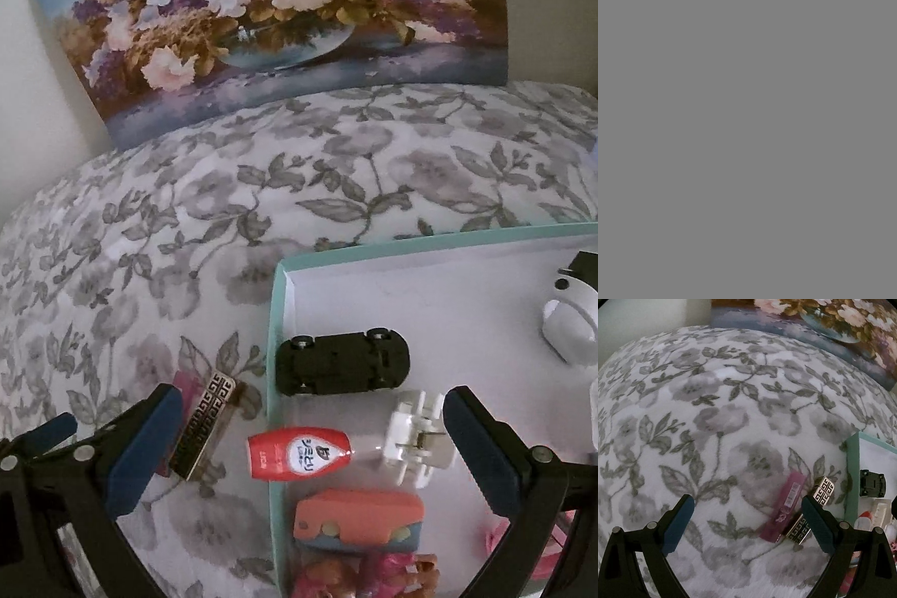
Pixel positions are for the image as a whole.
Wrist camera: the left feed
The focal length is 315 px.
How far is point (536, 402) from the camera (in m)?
0.151
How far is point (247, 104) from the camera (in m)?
0.361
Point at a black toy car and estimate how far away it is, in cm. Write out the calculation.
Location: (340, 362)
Edges: (275, 369), (410, 356)
Apparent size = √((410 − 275)² + (369 − 356)²) = 136 px
True size ≈ 7.7 cm
Distance from the camera = focal length × true size ÷ apparent size = 315 × 7.7 ÷ 136 = 17.8 cm
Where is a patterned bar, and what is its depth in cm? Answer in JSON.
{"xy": [208, 425], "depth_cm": 18.3}
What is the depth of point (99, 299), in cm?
27.7
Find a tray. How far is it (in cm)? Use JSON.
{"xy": [276, 343], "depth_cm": 18.5}
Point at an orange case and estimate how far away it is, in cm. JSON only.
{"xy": [359, 516], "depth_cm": 13.4}
